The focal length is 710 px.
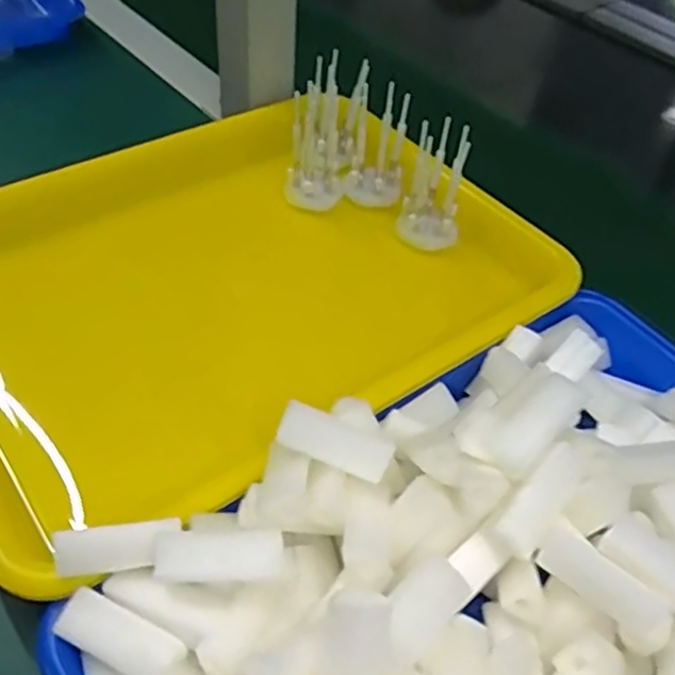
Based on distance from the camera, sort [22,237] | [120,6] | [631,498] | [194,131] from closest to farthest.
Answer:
[631,498]
[22,237]
[194,131]
[120,6]

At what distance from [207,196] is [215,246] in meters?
0.042

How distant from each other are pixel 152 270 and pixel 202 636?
1.023 ft

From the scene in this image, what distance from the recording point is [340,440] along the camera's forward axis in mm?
280

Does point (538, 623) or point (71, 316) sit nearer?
point (538, 623)

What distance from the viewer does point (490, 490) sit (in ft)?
0.873

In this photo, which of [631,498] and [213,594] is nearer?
[213,594]

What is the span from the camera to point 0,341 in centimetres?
47.0

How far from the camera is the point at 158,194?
1.555 ft

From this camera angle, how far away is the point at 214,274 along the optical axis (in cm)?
53.8

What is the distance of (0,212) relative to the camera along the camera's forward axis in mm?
418

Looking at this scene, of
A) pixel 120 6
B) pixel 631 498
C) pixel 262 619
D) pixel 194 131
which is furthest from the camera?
pixel 120 6

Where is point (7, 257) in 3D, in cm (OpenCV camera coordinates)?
(-19.9, -4.9, 43.2)

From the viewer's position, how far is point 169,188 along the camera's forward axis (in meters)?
0.477

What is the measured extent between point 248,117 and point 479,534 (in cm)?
33.7

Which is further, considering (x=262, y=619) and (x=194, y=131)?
(x=194, y=131)

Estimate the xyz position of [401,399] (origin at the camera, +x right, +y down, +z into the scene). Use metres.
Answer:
(0.031, 0.030, 0.339)

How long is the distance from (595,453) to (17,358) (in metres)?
0.382

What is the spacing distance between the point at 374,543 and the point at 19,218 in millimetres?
301

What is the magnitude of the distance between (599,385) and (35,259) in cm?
33.9

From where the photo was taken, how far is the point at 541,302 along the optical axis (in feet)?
1.282

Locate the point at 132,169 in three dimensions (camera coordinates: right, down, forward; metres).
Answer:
(-0.132, -0.108, 0.458)

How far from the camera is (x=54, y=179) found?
431mm
